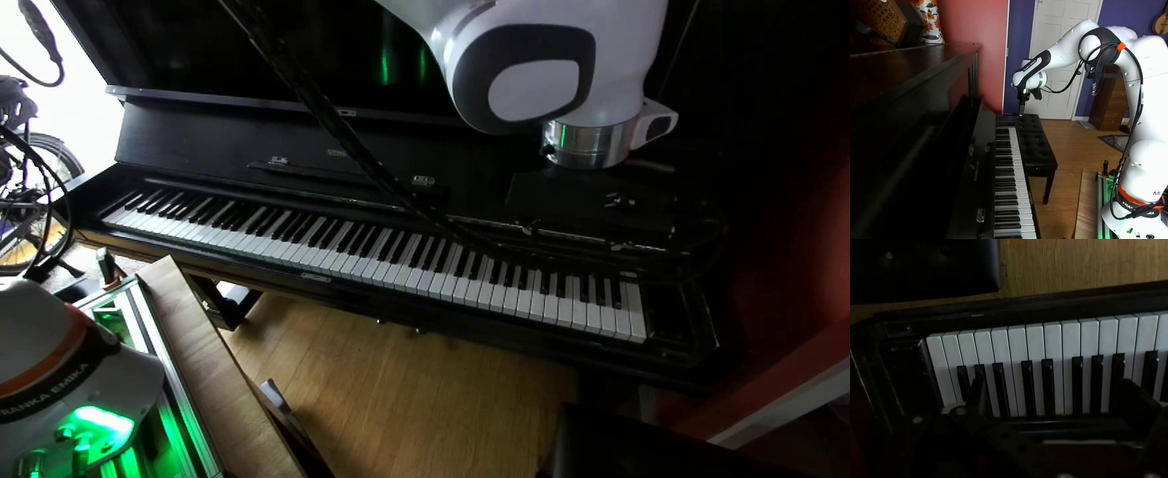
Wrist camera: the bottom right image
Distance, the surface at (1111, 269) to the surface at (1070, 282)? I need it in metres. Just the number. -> 0.162
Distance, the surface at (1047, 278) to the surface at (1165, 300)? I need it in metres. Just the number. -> 0.745
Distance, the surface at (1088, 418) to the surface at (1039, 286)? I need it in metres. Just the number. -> 0.770
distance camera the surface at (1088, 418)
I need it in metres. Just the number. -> 0.366
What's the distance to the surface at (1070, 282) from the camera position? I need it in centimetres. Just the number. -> 101.2
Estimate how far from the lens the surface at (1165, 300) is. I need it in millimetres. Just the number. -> 315
